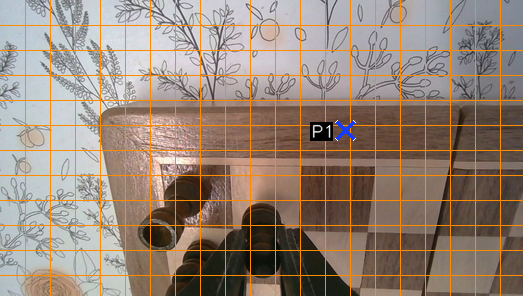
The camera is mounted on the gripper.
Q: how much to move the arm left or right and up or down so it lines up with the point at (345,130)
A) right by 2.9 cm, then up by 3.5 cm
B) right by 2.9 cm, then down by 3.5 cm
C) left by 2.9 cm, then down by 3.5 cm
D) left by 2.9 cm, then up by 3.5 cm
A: A) right by 2.9 cm, then up by 3.5 cm
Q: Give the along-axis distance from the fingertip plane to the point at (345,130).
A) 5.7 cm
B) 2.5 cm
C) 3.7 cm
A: B) 2.5 cm
